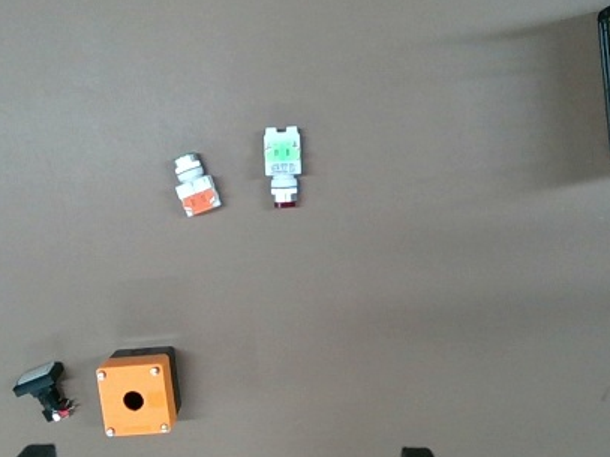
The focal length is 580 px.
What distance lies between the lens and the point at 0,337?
2.103 ft

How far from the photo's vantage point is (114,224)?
632 millimetres

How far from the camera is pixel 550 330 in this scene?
0.654m

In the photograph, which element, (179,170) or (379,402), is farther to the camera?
(379,402)

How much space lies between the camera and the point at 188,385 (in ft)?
2.139

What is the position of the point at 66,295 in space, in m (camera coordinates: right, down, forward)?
(-0.270, 0.076, 0.638)

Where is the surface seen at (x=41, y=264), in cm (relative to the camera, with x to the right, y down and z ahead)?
(-29.8, 4.0, 63.4)

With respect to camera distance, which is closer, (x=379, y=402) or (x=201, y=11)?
(x=201, y=11)

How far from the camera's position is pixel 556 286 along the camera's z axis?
65.0 centimetres

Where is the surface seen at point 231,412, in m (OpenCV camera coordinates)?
(-0.085, 0.213, 0.656)

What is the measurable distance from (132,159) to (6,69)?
16.6 centimetres

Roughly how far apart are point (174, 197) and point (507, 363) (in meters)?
0.414

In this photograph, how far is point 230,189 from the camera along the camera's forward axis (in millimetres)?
632

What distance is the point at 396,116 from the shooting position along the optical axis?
2.062 ft

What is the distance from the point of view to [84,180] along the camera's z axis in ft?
2.055

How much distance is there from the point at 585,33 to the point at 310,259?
0.366m

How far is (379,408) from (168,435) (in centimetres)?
24.7

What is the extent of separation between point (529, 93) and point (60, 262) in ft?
1.768

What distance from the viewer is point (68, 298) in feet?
2.095

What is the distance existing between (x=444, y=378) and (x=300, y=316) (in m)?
0.177

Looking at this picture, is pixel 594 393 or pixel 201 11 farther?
pixel 594 393
